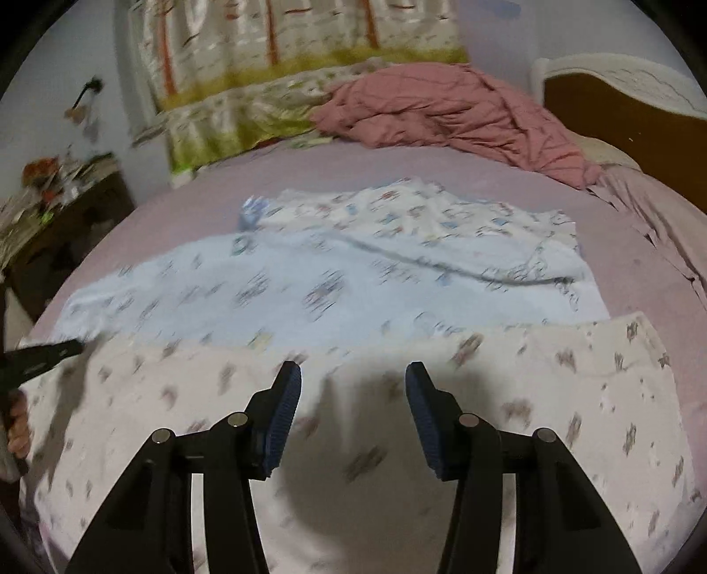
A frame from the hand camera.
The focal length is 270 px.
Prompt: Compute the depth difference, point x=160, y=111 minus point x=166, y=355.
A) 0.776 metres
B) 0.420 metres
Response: A

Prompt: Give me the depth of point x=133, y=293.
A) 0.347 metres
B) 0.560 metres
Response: A

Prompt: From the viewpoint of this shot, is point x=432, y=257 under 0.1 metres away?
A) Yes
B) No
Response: B

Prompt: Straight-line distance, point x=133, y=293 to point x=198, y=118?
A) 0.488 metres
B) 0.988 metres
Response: B

